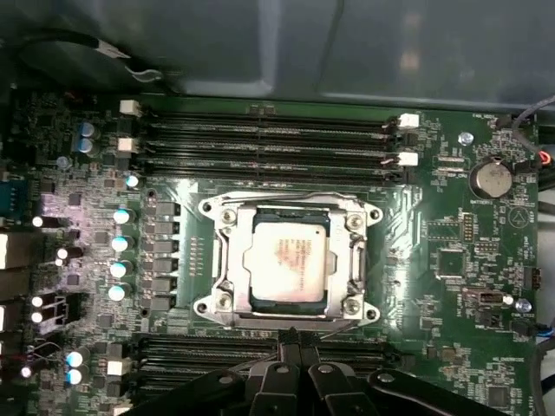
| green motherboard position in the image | x=433, y=217 |
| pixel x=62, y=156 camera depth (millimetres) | 190 |
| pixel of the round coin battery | x=490, y=178 |
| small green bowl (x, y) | not in view |
